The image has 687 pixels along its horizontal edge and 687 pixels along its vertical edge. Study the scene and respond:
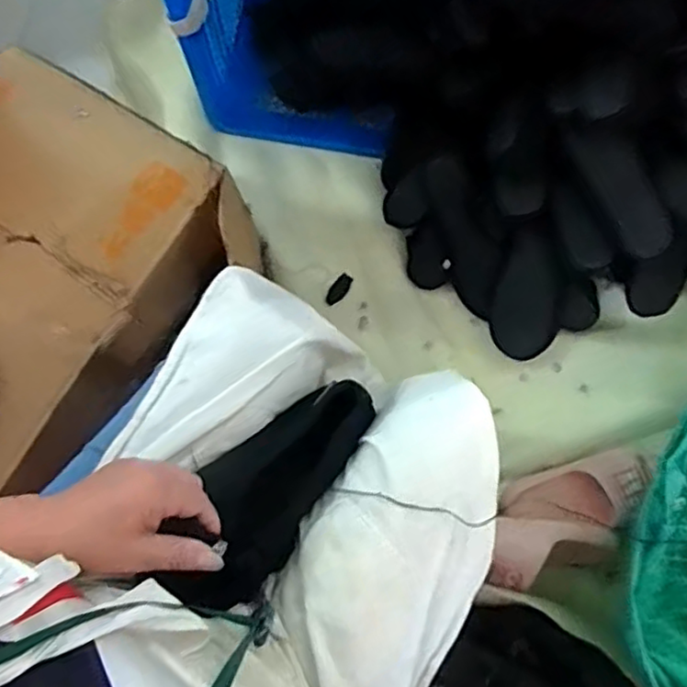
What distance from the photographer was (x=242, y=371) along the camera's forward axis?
56.4 centimetres

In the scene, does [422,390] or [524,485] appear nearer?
[422,390]

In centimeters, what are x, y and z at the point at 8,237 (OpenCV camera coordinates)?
(-37.0, -11.7, 73.4)

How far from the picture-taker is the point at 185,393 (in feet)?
1.84

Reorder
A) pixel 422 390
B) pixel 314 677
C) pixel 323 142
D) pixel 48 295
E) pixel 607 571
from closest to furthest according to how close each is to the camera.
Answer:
pixel 314 677 < pixel 422 390 < pixel 48 295 < pixel 607 571 < pixel 323 142

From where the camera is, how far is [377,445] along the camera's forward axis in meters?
0.58

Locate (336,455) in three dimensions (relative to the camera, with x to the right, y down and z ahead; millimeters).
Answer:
(-6, 97, 579)

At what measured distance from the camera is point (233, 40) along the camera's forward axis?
40.59 inches

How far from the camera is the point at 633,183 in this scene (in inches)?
32.76

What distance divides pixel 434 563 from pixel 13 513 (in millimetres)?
324

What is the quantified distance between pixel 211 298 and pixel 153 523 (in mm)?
204

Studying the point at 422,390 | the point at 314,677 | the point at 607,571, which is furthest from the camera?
the point at 607,571

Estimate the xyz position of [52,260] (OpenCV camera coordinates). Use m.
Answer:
(-0.325, -0.093, 0.743)

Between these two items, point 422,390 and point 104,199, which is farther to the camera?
point 104,199

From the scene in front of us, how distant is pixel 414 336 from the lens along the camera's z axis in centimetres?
102.3

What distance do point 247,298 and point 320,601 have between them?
0.26 meters

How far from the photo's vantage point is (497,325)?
3.226ft

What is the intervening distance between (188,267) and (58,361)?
18.0 centimetres

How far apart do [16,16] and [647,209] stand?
3.488 feet

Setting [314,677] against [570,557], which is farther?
[570,557]

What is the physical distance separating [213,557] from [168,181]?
17.89 inches

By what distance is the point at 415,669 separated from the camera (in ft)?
1.83

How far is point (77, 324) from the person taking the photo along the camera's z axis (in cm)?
75.4
